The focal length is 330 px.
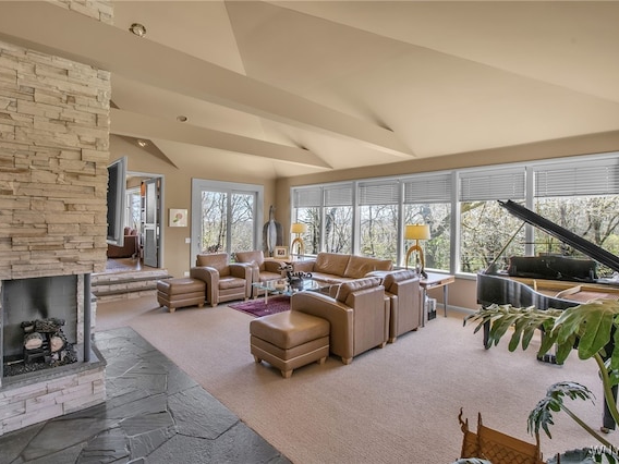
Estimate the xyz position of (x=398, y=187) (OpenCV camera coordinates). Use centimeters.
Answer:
(188, -93, 693)

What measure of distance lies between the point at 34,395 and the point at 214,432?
143 cm

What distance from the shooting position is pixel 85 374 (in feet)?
8.92

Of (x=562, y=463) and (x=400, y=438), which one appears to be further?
(x=400, y=438)

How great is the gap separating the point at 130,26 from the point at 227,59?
1285mm

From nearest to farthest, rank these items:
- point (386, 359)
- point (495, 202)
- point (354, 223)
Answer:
point (386, 359) < point (495, 202) < point (354, 223)

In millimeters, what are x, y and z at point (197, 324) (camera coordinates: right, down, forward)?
(-1697, 1402, 4966)

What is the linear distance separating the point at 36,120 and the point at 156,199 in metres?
5.42

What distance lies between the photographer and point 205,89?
3.30m

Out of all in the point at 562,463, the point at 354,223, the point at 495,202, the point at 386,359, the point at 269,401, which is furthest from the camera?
the point at 354,223

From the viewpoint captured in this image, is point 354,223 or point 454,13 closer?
point 454,13

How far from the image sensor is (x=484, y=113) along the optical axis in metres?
4.65

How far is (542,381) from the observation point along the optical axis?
330 centimetres

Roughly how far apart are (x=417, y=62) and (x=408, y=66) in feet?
0.42

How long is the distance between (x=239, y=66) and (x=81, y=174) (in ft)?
9.90

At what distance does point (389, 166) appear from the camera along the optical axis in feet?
22.9

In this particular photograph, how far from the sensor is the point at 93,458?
2.19 metres

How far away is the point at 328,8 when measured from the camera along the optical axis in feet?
9.51

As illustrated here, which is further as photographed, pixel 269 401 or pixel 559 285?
pixel 559 285

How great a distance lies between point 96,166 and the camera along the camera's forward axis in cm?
283

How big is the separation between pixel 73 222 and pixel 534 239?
6.03 metres

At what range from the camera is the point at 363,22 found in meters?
3.01

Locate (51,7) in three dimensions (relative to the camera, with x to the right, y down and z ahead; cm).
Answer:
(-195, -171, 247)
